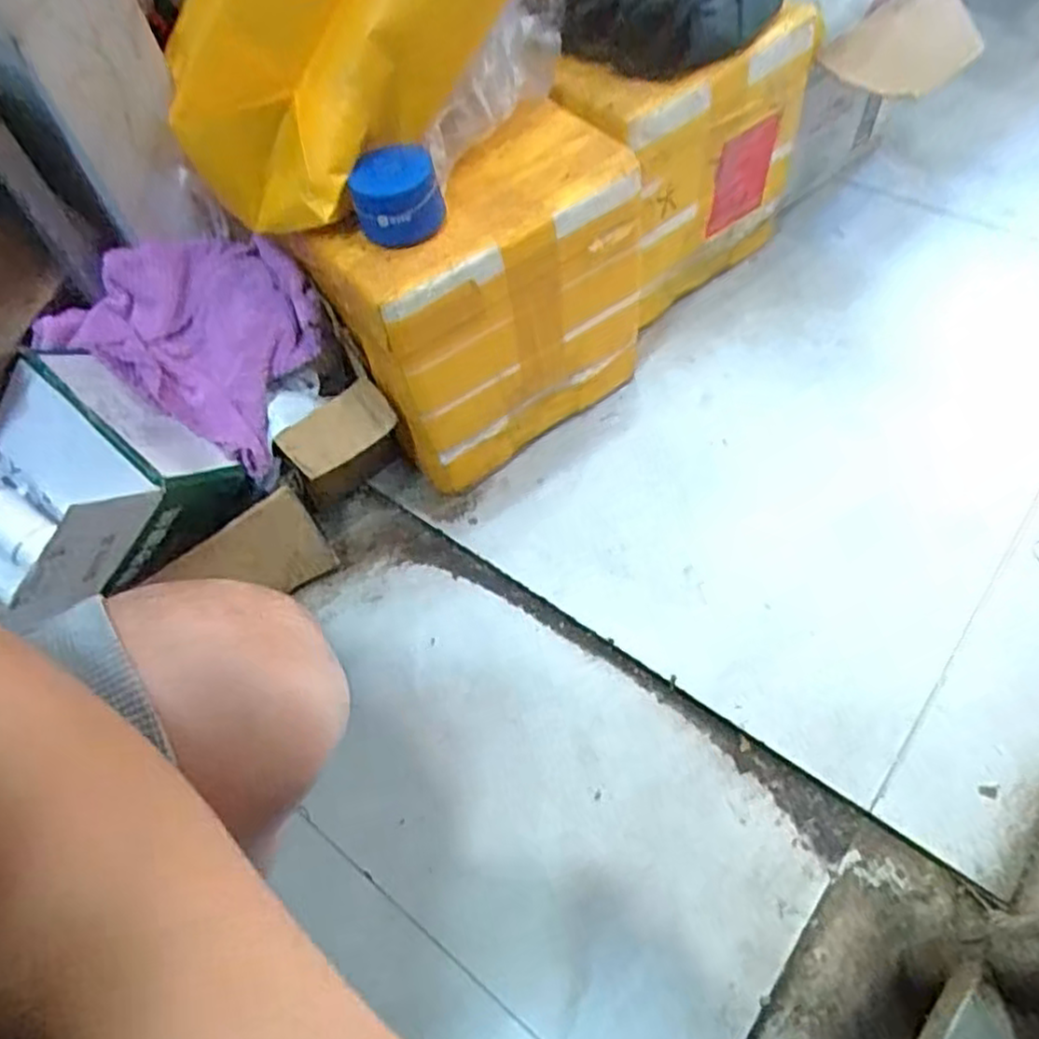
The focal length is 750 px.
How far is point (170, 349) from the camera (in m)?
0.768
